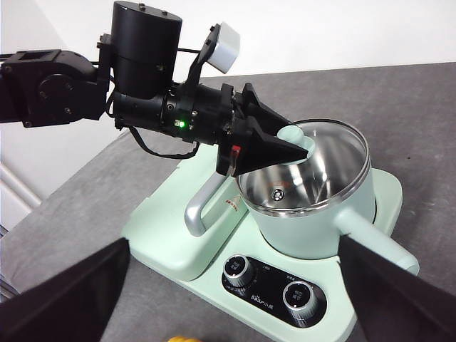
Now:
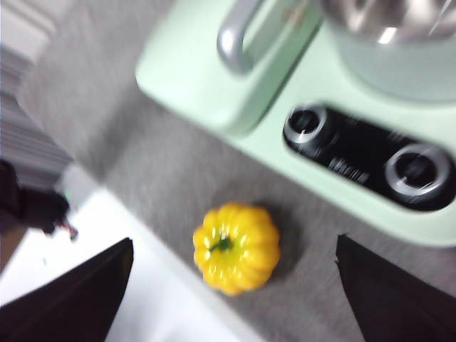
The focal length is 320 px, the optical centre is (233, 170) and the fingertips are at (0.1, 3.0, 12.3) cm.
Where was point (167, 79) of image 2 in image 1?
[146, 236]
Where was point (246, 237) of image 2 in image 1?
out of view
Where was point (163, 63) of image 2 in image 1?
[145, 226]
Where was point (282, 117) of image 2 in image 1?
[221, 265]
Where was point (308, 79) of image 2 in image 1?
[240, 242]
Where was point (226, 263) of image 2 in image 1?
out of view
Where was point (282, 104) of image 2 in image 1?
[222, 257]
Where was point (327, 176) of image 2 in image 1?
[248, 306]
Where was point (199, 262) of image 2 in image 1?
out of view
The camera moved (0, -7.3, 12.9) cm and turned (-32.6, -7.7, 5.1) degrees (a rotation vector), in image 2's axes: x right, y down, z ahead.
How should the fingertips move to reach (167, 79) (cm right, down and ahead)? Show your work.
In image 1: (146, 236)
Lens distortion: small
Without the rotation = (146, 236) rotated by (32.6, 7.7, -5.1) degrees = (187, 54)
Shift in y = 54 - 79 = -25 px
Pixels from centre = 54 - 170 = -116 px
Depth = (focal length * move down - pixels from centre * move ahead) / shift = (320 * (-7.3) - (-116) * 12.9) / (-25) = (-2336 - (-1496.4)) / (-25) = -839.6 / (-25) = 33.6 cm
Right of the camera = (x - centre x) * depth / focal length = (167 - 233) * 33.6 / 320 = -6.9 cm
Down from the camera = (y - centre y) * depth / focal length = (79 - 170) * 33.6 / 320 = -9.6 cm
Offset = (right, down, depth) - fingertips = (-6.9, -9.6, 33.6) - (0.1, 3.0, 12.3) = (-7.0, -12.6, 21.3) cm
Is that point where the fingertips would close? no
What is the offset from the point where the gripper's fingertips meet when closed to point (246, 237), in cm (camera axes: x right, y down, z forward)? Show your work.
In image 1: out of view, so can't triangulate
Depth: about 27.7 cm
Right of the camera = (x - centre x) * depth / focal length = (246 - 233) * 27.7 / 320 = 1.1 cm
Down from the camera = (y - centre y) * depth / focal length = (237 - 170) * 27.7 / 320 = 5.8 cm
Offset = (right, down, depth) - fingertips = (1.1, 5.8, 27.7) - (0.1, 3.0, 12.3) = (1.0, 2.8, 15.4) cm
Is that point where the fingertips would close? no
